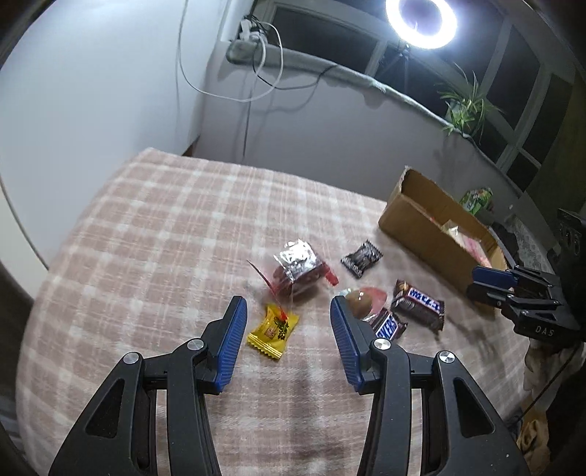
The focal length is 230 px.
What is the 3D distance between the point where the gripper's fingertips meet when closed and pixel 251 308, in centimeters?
5.7

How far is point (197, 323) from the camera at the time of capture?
153mm

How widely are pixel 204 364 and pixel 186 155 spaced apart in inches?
29.51

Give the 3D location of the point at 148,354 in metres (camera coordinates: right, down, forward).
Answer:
(-0.100, 0.079, 0.123)

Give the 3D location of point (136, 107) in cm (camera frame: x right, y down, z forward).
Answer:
(-23.0, -20.5, 23.4)

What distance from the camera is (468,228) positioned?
349mm

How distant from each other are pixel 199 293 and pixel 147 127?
1.050 ft

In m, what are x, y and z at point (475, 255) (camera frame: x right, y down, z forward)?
(0.307, 0.020, 0.277)

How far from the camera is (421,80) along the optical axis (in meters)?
0.520

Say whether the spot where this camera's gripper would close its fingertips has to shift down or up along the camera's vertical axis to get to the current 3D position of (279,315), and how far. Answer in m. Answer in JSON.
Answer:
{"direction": "down", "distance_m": 0.020}

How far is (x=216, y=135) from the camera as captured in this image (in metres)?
0.637

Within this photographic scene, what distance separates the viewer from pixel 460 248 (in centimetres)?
23.2

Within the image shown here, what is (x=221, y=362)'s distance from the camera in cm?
7.1

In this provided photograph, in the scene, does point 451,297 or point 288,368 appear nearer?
point 288,368

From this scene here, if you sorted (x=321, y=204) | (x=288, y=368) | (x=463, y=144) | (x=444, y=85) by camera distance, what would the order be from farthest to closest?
(x=463, y=144), (x=444, y=85), (x=321, y=204), (x=288, y=368)

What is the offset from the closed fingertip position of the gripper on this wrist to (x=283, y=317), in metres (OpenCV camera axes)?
(-0.004, 0.019, 0.029)

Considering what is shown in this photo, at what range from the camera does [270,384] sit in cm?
13.8

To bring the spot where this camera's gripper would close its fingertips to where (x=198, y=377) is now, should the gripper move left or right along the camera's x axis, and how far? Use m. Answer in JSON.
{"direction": "left", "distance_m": 0.031}

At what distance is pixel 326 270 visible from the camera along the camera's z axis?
194 mm

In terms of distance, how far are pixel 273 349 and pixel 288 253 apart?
7.8cm

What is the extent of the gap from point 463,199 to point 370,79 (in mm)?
696

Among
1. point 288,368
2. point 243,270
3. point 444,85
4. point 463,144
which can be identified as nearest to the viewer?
point 288,368

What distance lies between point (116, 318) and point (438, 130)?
930mm

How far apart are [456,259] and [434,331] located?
10.8 cm

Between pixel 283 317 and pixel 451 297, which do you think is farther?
pixel 451 297

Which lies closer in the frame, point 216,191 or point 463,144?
point 216,191

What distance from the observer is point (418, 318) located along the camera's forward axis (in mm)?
216
